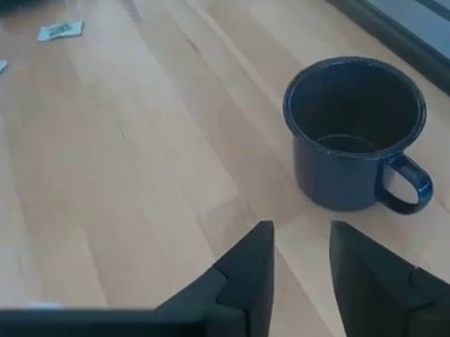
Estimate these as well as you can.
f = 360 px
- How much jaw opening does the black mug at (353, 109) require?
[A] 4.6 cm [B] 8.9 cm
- B
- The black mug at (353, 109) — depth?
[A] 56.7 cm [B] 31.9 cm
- B
